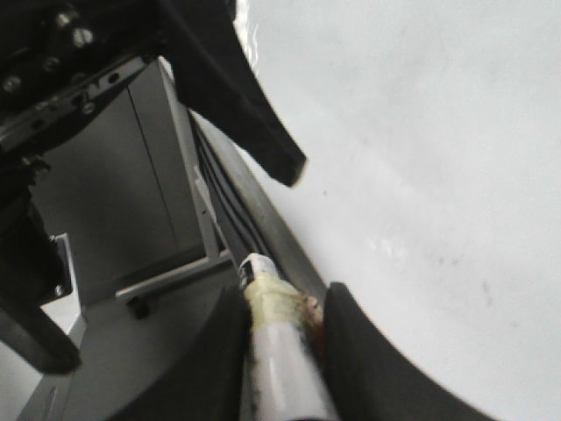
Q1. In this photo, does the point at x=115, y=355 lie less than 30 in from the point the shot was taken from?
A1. No

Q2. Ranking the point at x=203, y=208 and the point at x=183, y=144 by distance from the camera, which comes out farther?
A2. The point at x=203, y=208

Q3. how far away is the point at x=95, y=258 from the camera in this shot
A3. 44.9 in

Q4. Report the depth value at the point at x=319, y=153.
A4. 12.4 in

